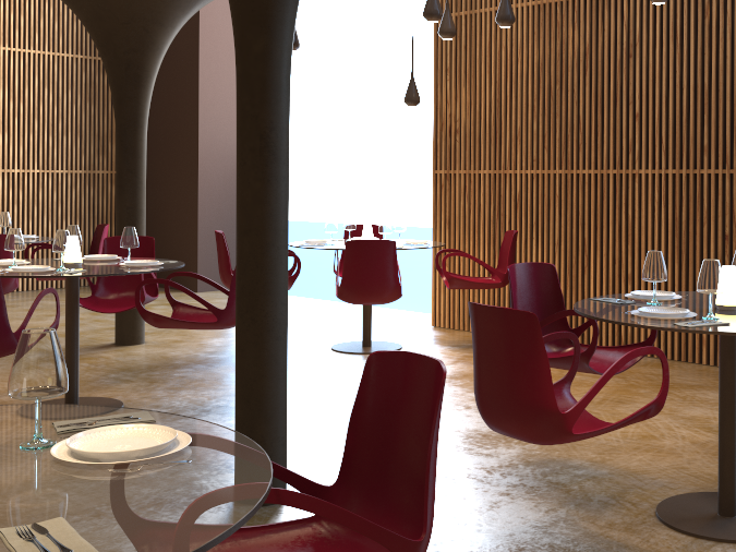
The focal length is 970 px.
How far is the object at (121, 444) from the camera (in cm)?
242.2
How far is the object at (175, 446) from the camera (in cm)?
242.2
